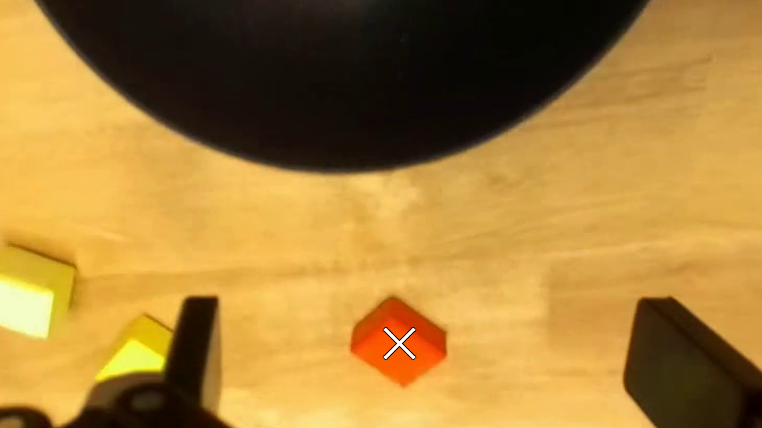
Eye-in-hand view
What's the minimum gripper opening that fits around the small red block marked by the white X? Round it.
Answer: about 4 cm
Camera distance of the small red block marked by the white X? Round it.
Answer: about 33 cm
